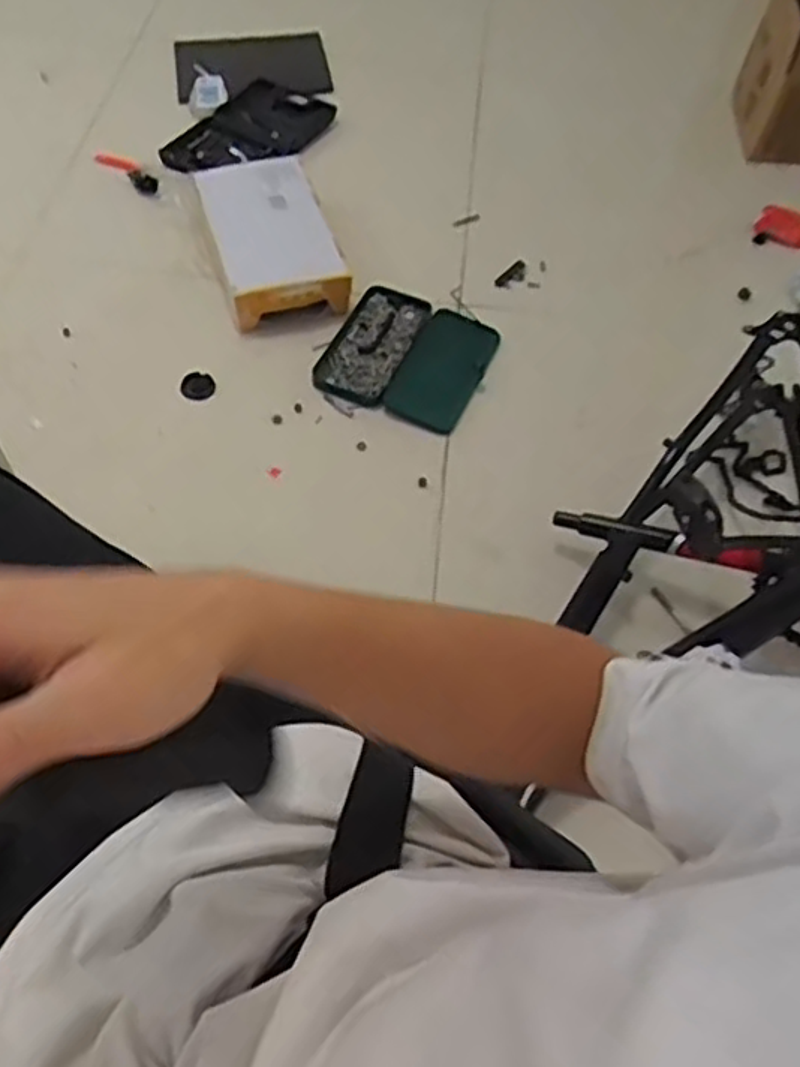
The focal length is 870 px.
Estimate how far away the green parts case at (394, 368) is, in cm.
142.0
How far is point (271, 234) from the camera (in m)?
1.444
